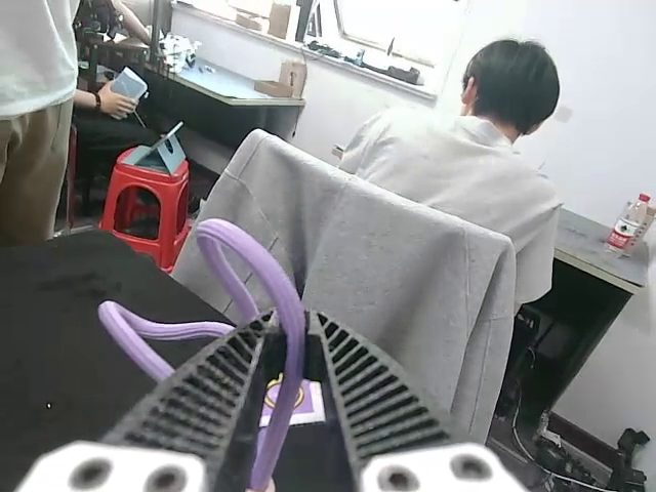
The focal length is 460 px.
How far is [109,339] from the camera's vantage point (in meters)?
0.607

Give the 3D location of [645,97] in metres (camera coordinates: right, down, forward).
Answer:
(1.147, -0.507, 1.644)

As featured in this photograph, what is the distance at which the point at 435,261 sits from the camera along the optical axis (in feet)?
2.480

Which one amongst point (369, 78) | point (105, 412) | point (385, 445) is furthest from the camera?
point (369, 78)

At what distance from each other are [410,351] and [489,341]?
5.04 inches

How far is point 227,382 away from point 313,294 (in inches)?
27.11

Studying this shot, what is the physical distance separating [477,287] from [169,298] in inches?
18.88

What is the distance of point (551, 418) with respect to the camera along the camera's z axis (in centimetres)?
182.4

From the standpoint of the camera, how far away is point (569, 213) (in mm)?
1872

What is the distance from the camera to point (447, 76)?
2.071 metres

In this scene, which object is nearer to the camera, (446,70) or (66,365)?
(66,365)

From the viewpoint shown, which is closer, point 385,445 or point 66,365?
point 385,445

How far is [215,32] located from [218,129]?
24.20 inches

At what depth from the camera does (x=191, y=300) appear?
0.722 metres

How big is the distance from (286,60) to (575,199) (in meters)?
1.584

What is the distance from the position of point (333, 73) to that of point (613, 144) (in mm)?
1352

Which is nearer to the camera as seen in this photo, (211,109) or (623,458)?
(623,458)

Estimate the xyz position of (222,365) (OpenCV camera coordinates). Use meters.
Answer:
(-0.023, 0.029, 0.107)

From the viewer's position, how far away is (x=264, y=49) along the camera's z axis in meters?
2.628

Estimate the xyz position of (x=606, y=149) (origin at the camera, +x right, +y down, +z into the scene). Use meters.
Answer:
(1.068, -0.344, 1.749)

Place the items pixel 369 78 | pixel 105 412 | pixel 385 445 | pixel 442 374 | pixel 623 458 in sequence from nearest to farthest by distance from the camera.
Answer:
pixel 385 445
pixel 105 412
pixel 442 374
pixel 623 458
pixel 369 78

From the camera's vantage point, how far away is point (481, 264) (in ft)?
2.393

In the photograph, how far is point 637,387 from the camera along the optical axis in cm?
164.5
